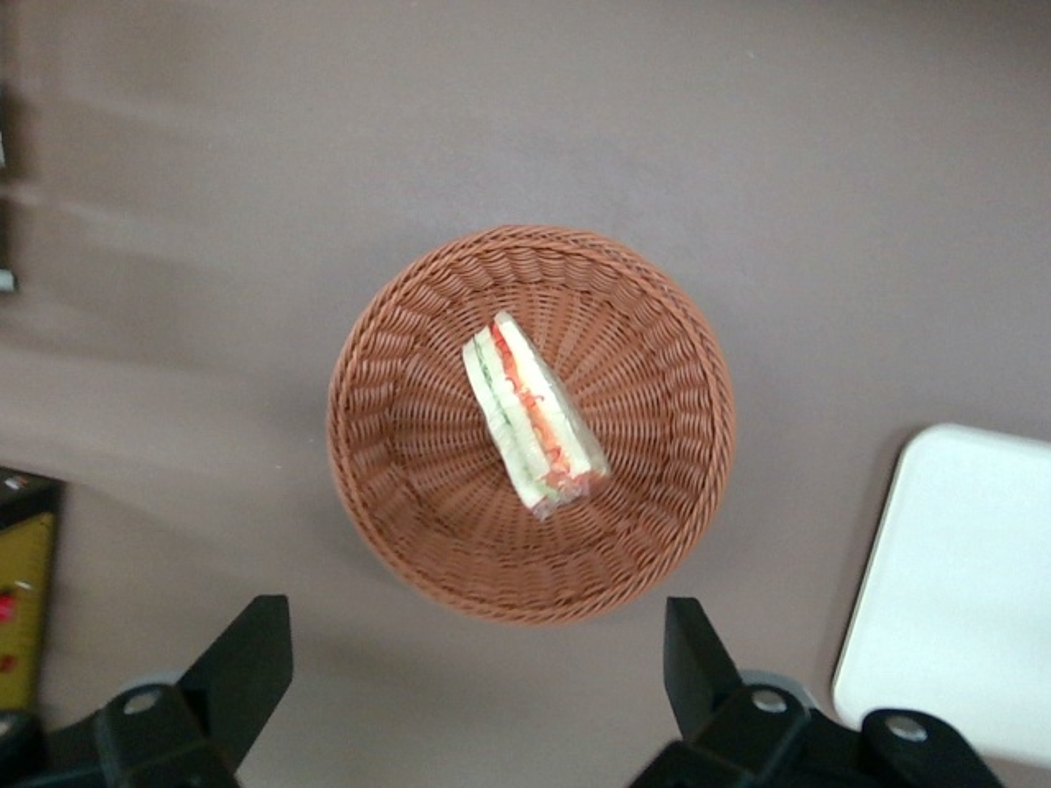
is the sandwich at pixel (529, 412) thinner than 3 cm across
No
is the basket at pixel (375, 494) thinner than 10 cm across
No
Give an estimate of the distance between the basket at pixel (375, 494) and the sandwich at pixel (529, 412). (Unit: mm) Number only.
151
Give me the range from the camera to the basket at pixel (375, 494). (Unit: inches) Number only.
19.0
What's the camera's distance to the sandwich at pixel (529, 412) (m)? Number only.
0.412
